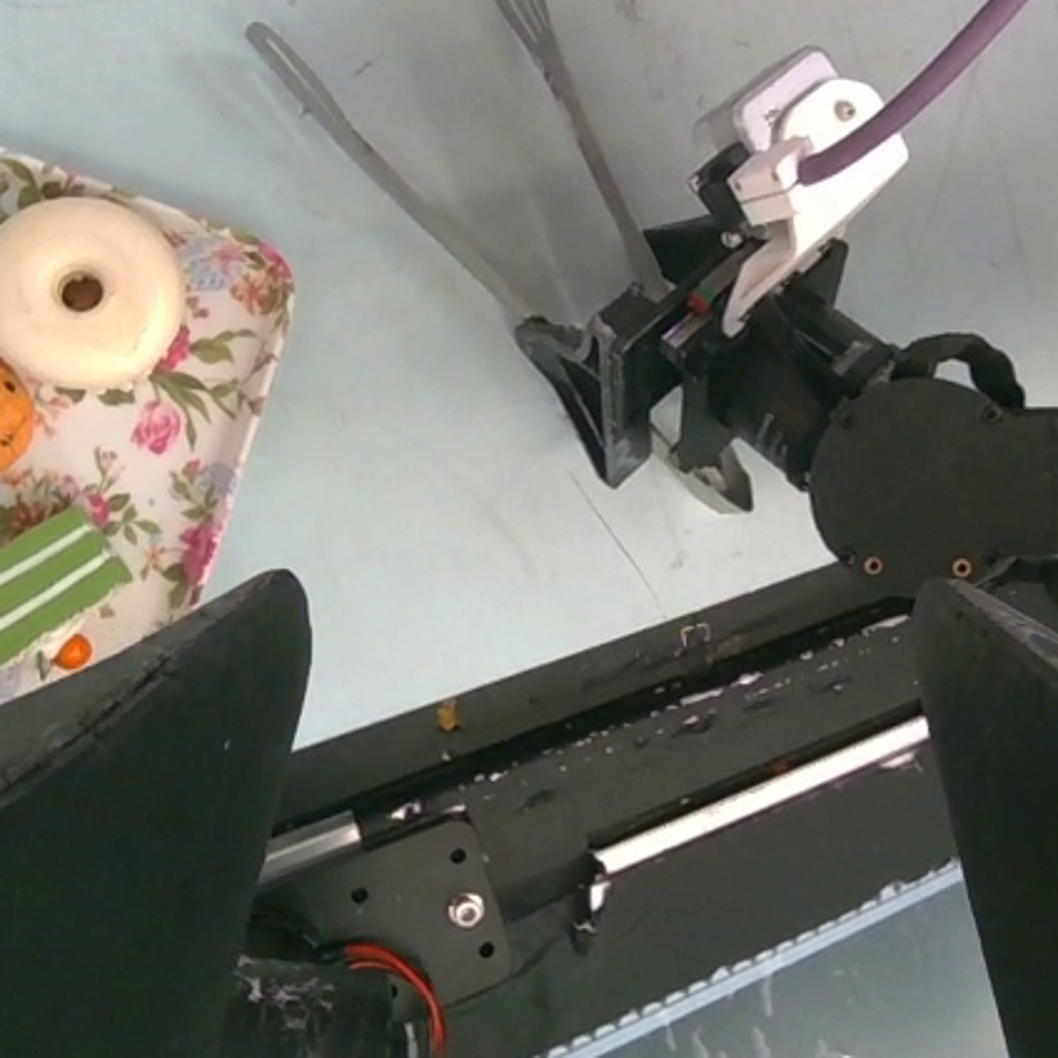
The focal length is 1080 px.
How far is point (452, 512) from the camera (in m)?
0.445
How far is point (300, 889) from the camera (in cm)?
41.2
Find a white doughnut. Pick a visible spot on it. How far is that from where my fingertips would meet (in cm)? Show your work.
Where the fingertips would meet: pixel (598, 599), depth ≈ 14.9 cm
White doughnut: pixel (76, 293), depth ≈ 39.1 cm
Ahead = object depth - fingertip depth = 39.1 - 14.9 = 24.2 cm
Right of the fingertips ≈ -19.5 cm
Down from the fingertips ≈ -8.3 cm
Total distance = √(ahead² + right² + down²) = √(24.2² + (-19.5)² + (-8.3)²) = 32.2 cm
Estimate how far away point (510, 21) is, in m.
0.463
